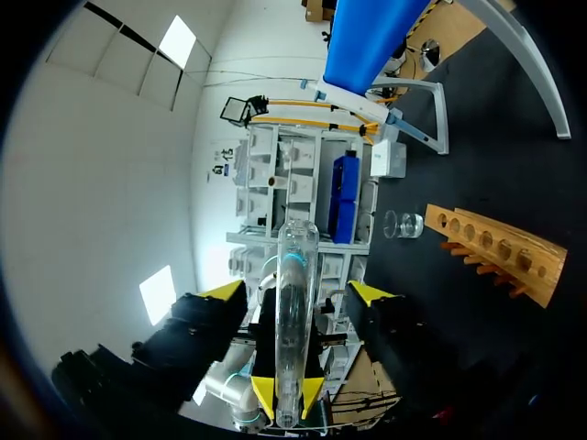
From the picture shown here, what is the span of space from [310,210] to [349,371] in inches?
110.22

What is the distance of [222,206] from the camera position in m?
2.449

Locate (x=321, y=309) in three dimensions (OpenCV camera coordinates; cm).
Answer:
(3.5, 13.7, 25.6)

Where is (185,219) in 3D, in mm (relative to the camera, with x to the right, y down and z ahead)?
(-1568, 67, 2403)

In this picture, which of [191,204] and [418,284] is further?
[191,204]

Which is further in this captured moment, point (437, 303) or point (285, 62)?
point (285, 62)

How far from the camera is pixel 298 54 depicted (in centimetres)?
205.0

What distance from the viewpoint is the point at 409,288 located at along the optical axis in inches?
15.92

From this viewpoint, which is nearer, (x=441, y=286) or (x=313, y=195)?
(x=441, y=286)

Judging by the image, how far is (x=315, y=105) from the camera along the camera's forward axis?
1.781m

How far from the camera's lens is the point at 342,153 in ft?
7.466

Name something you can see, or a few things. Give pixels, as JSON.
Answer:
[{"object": "small clear glass beaker", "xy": [404, 225]}]

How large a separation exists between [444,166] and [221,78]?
9.795ft

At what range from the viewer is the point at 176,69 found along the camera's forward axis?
1.468 m

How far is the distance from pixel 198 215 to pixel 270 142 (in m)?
1.516

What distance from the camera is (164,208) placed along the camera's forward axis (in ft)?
6.313

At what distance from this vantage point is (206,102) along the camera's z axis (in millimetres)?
2213

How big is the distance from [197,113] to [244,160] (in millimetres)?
1099
